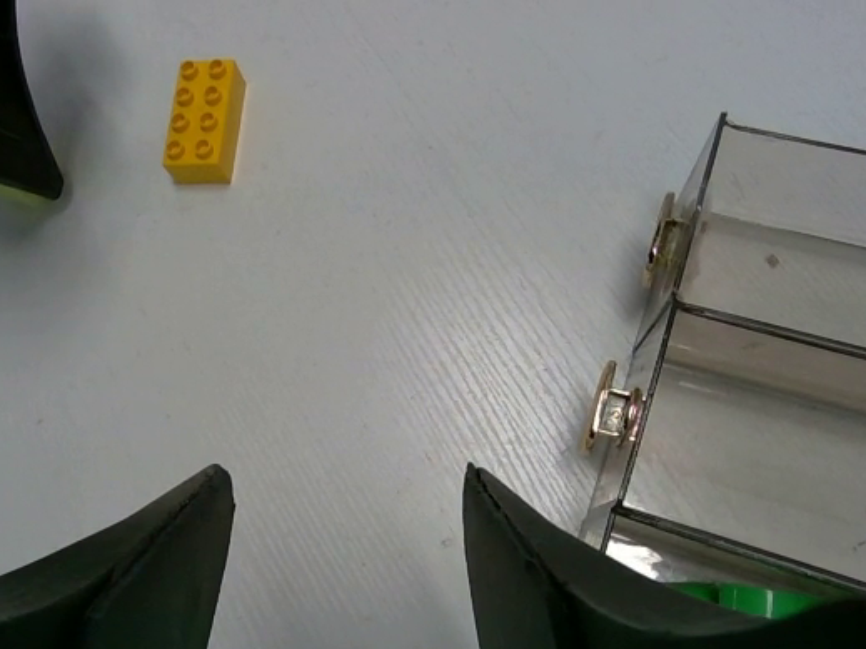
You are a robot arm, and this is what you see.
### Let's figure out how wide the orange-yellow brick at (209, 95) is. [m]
0.035 m

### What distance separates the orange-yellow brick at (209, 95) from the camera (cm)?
34.5 cm

